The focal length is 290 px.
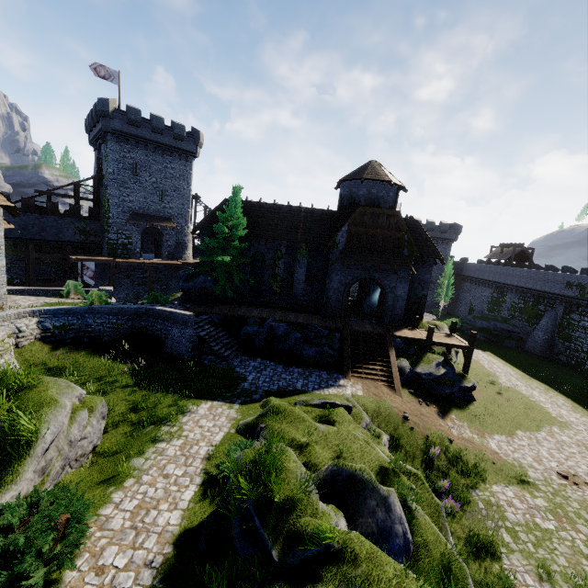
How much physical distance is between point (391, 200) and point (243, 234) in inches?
527

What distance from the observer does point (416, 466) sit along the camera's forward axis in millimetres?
13516

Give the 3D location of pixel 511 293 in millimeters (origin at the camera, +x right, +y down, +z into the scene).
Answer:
(32796, -69, 44375)

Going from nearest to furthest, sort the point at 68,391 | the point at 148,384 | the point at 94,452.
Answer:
the point at 68,391 → the point at 94,452 → the point at 148,384

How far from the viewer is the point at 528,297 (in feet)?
134

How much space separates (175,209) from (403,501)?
39718 mm

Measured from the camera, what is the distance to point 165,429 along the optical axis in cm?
1119

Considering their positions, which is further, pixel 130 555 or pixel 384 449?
pixel 384 449

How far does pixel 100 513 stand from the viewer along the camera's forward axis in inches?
292

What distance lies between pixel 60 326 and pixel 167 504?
13333mm

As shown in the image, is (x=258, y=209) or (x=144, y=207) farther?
(x=144, y=207)

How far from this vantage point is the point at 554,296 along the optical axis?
3600 centimetres

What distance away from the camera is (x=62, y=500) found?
23.0 feet

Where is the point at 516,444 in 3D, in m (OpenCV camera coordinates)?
(12.69, 8.56, 16.75)

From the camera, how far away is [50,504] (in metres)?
6.95

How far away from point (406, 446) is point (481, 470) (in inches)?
142

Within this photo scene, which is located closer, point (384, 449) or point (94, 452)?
point (94, 452)

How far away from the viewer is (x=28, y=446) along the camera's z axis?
7.21m

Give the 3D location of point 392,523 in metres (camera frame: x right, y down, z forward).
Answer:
(2.70, 6.26, 8.02)

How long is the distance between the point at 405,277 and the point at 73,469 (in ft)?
72.2

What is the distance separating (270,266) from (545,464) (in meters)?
22.2

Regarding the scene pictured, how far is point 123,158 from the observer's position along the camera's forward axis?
34.2 metres

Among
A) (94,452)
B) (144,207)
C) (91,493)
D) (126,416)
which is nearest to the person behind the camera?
(91,493)
